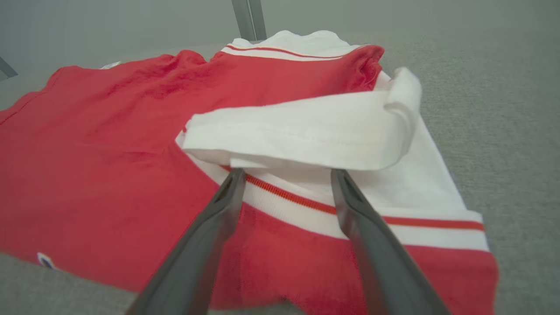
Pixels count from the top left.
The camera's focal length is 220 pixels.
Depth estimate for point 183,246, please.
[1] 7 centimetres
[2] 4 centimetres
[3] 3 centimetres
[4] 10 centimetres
1
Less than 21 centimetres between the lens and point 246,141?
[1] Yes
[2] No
1
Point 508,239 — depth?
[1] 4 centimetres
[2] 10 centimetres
2
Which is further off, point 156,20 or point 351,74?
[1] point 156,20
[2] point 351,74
1
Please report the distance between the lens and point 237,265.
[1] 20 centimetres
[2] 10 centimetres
2
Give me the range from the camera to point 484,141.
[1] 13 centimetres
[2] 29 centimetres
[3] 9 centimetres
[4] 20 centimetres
1
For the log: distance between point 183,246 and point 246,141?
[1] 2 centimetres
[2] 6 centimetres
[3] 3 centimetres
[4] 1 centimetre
2
